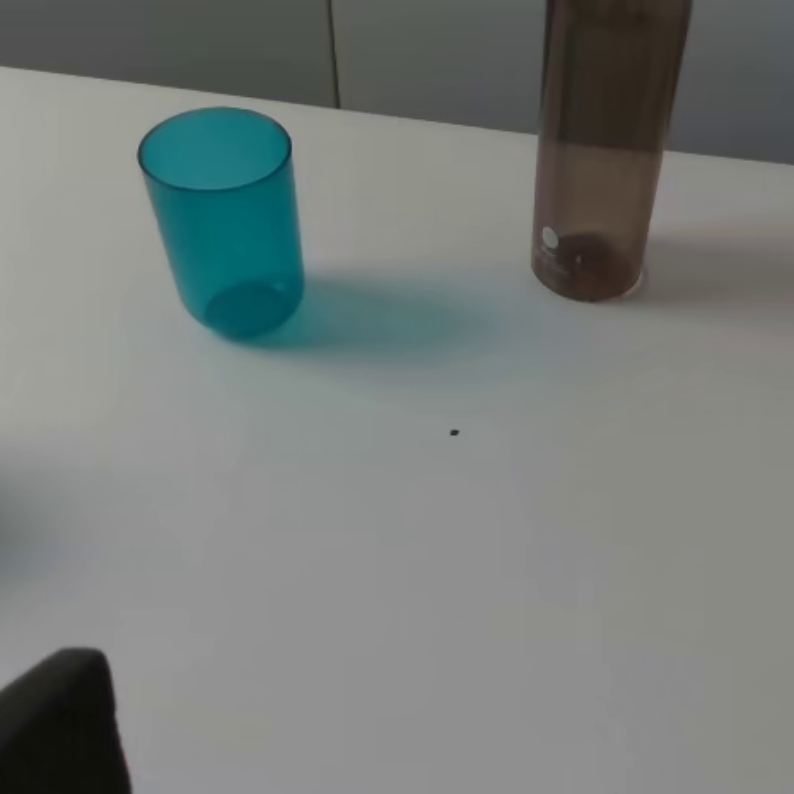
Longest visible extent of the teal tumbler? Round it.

approx. 5 in

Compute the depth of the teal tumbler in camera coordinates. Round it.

approx. 21 in

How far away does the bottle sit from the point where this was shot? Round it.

approx. 18 in

